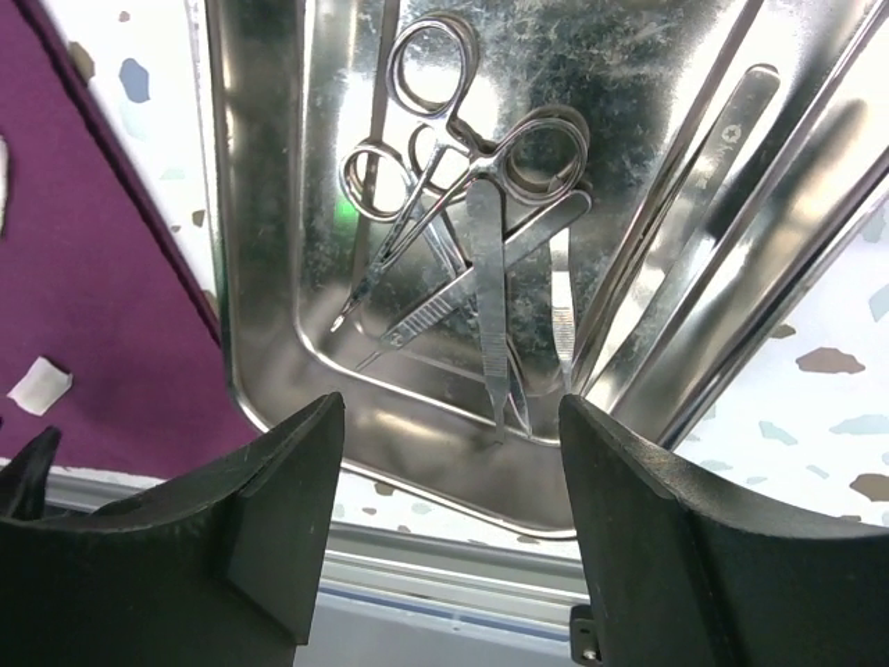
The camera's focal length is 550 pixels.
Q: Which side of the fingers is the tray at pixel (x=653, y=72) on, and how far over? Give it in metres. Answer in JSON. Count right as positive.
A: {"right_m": 0.055}
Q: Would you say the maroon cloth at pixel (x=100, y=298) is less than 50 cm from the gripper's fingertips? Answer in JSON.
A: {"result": true}
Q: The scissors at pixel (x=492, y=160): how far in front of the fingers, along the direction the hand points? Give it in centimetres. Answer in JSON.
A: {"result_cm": 7.0}
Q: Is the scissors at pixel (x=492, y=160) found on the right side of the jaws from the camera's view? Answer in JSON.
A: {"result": true}
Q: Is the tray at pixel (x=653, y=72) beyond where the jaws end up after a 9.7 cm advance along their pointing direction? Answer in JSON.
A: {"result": false}
